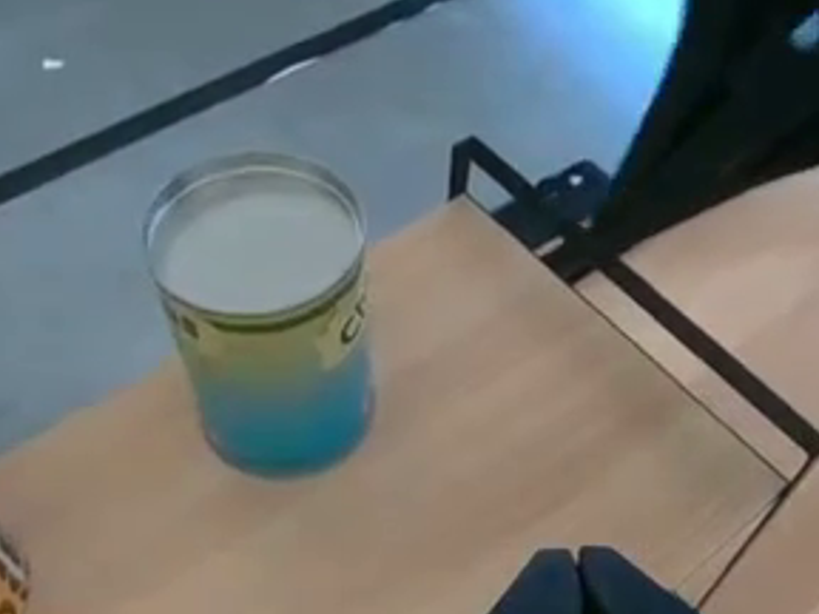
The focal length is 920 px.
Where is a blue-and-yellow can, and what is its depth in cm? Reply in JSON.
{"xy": [254, 231], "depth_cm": 28.6}
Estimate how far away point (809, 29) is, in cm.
23.4
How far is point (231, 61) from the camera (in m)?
2.031
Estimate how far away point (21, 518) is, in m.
0.329
